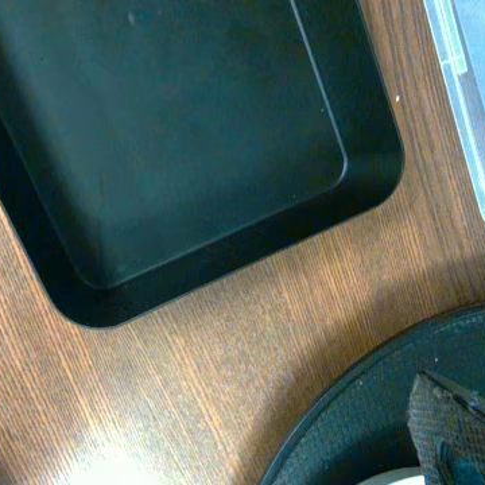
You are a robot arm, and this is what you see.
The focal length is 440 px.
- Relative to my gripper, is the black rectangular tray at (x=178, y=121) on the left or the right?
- Left.
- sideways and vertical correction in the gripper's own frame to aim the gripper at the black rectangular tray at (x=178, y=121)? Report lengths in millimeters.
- 13 millimeters to the left; 27 millimeters up.
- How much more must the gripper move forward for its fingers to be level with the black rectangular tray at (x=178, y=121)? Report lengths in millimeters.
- Roughly 171 millimeters.
